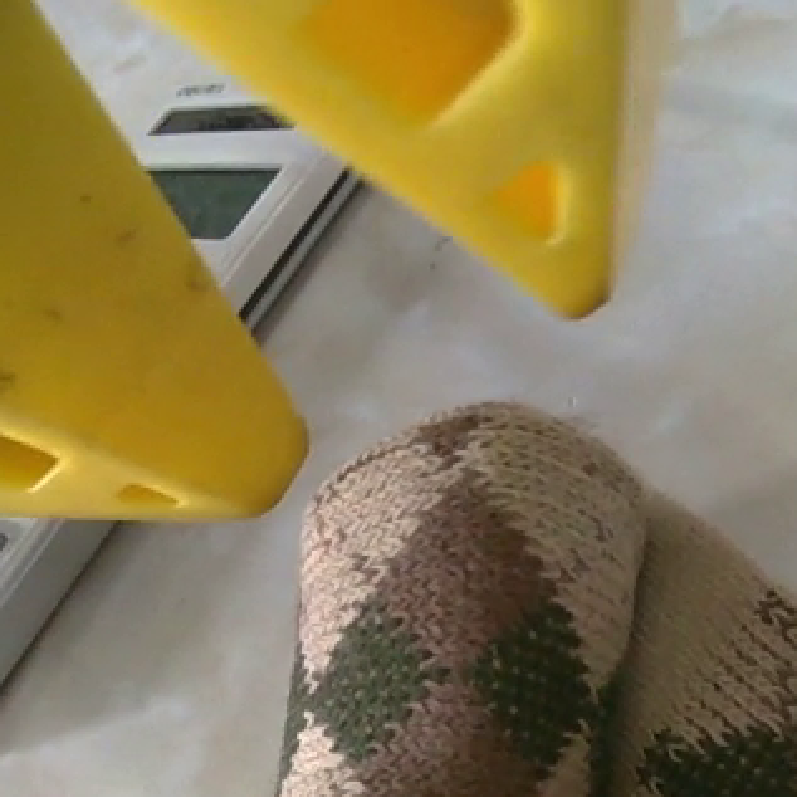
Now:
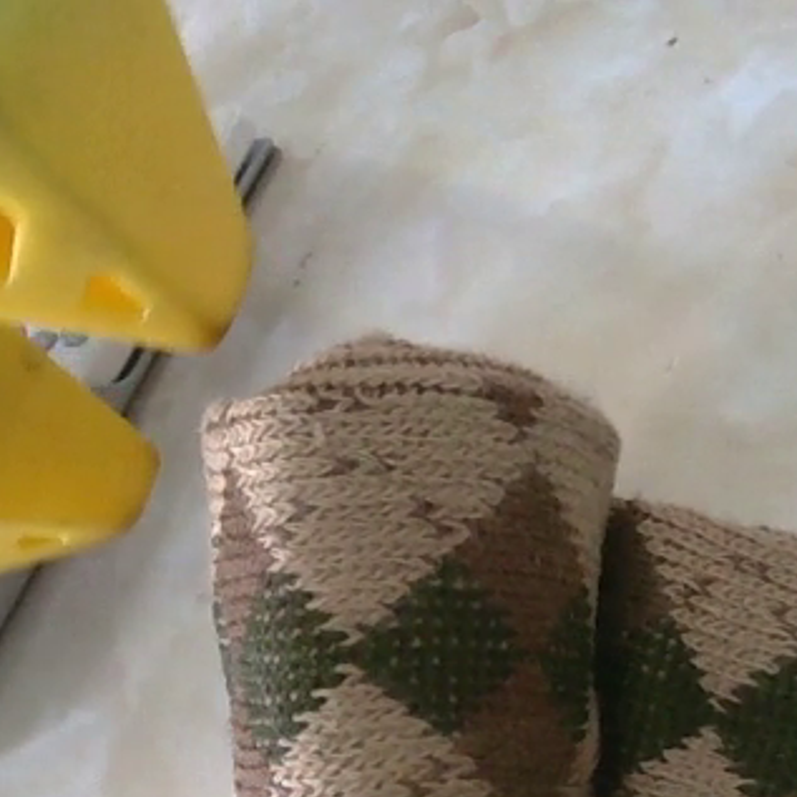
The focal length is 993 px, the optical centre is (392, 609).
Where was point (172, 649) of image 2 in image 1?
[283, 643]
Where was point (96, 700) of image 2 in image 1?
[186, 688]
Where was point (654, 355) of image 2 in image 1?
out of view
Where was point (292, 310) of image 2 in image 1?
[428, 294]
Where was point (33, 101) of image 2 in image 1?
out of view
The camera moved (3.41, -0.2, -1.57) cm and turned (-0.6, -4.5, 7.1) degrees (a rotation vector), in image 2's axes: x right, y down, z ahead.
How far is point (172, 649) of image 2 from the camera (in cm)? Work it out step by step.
Match in image 1: (283, 643)
Lens distortion: small
Without the rotation = (283, 643) rotated by (0.6, 4.5, -7.1) degrees = (366, 641)
Shift in x = 366 - 172 = 194 px
Pixels from centre = 366 - 392 = -26 px
Depth = (focal length * move right - pixels from centre * move ahead) / shift = (993 * 3.41 - (-26) * (-1.57)) / 194 = (3386.13 - 40.82) / 194 = 3345.31 / 194 = 17.2 cm
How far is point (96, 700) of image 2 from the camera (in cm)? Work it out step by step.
Match in image 1: (186, 688)
Lens distortion: small
Without the rotation = (186, 688) rotated by (0.6, 4.5, -7.1) degrees = (277, 696)
Shift in x = 277 - 96 = 181 px
Pixels from centre = 277 - 392 = -115 px
Depth = (focal length * move right - pixels from centre * move ahead) / shift = (993 * 3.41 - (-115) * (-1.57)) / 181 = (3386.13 - 180.55) / 181 = 3205.58 / 181 = 17.7 cm
